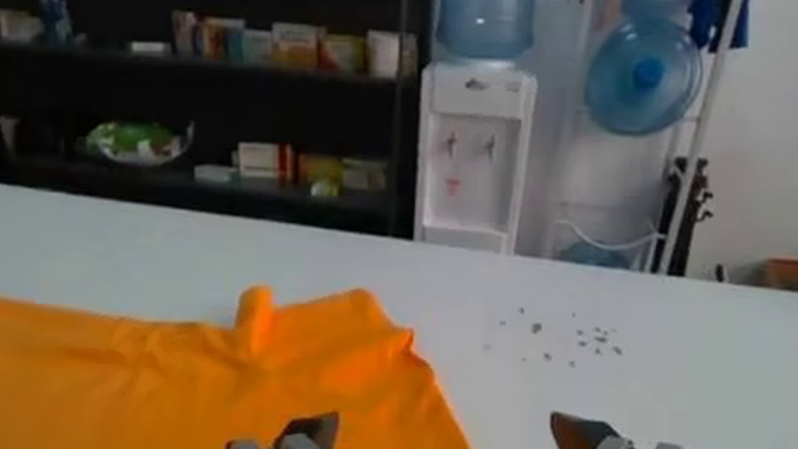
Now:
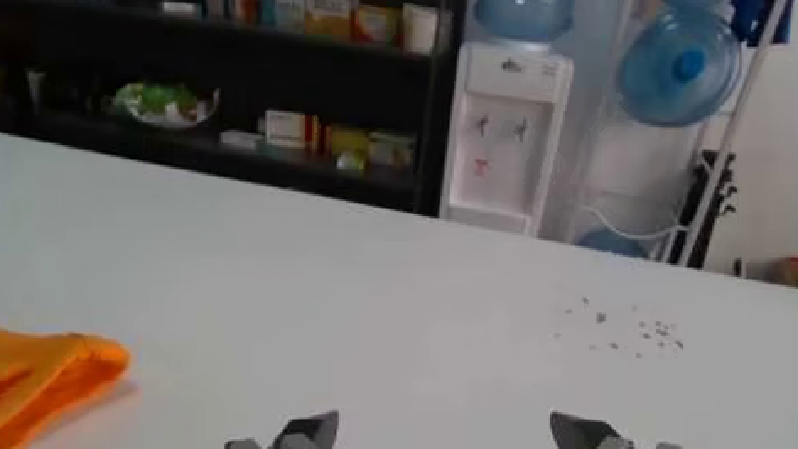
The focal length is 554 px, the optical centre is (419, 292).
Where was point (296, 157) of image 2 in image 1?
[270, 188]
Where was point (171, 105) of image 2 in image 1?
[143, 143]
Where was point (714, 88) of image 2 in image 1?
[677, 94]
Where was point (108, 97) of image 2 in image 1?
[82, 138]
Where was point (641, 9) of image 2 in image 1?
[601, 21]
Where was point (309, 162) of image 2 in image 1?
[283, 192]
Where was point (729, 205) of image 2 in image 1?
[706, 210]
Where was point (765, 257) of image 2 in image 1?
[747, 261]
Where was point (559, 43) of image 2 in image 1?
[521, 59]
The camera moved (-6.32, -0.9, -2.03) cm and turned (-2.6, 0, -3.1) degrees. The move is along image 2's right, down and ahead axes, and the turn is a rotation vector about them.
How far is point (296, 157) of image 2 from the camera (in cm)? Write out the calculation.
Match in image 1: (270, 188)
Lens distortion: small
Corrected for the turn = (270, 188) rotated by (2.6, 0, 3.1) degrees = (275, 154)
Disparity in x = 275 − 296 = -21 px
Pixels from centre = 275 − 419 = -144 px
Depth = (focal length × move right − pixels from centre × move ahead) / disparity = (554 × (-6.32) − (-144) × (-2.03)) / (-21) = (-3501.28 − 292.32) / (-21) = -3793.6 / (-21) = 180.6 cm
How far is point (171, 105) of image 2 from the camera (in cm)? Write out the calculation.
Match in image 1: (143, 143)
Lens distortion: small
Corrected for the turn = (143, 143) rotated by (2.6, 0, 3.1) degrees = (148, 101)
Disparity in x = 148 − 171 = -23 px
Pixels from centre = 148 − 419 = -271 px
Depth = (focal length × move right − pixels from centre × move ahead) / disparity = (554 × (-6.32) − (-271) × (-2.03)) / (-23) = (-3501.28 − 550.13) / (-23) = -4051.41 / (-23) = 176.1 cm
